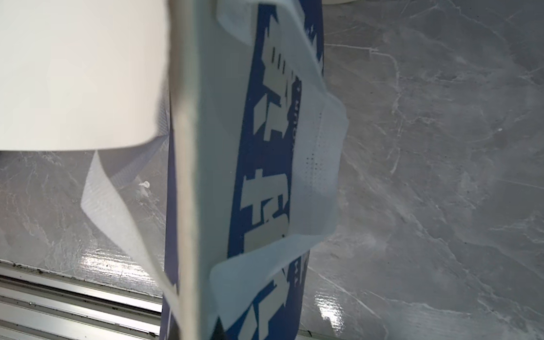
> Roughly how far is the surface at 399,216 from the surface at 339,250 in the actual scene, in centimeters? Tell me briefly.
As the crow flies, the surface at 399,216 to the surface at 339,250 is 7.1 cm.
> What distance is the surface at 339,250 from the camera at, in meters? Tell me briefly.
Seen from the camera, the surface at 339,250 lies at a depth of 0.393 m.
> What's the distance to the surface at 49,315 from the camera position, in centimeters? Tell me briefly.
The distance between the lens and the surface at 49,315 is 38.6 cm.
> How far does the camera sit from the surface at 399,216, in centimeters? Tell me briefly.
The distance between the lens and the surface at 399,216 is 39.4 cm.
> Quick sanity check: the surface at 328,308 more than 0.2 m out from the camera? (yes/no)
Yes.
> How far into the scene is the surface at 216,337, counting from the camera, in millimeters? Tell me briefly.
Measured from the camera, the surface at 216,337 is 81 mm away.
